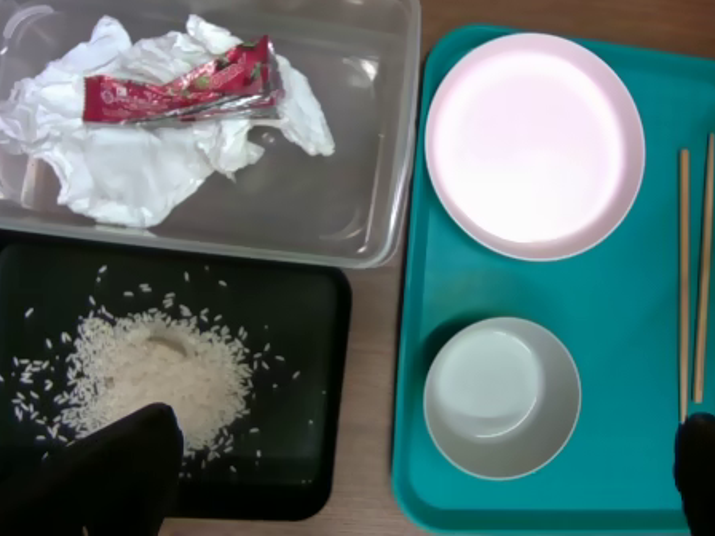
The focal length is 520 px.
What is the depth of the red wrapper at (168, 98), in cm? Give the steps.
True size: about 13.3 cm
Edge pixels: (83, 119), (277, 73)
Apparent size = sqrt((277 - 83)^2 + (119 - 73)^2) = 199 px
Depth = focal length * true size / apparent size = 520 * 13.3 / 199 = 34.8 cm
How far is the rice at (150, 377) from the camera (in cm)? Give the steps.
True size: about 12.6 cm
Edge pixels: (75, 365), (247, 393)
Apparent size = sqrt((247 - 75)^2 + (393 - 365)^2) = 174 px
Depth = focal length * true size / apparent size = 520 * 12.6 / 174 = 37.7 cm
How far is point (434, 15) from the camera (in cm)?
43.7
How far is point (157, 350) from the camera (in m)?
0.389
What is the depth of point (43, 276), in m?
0.380
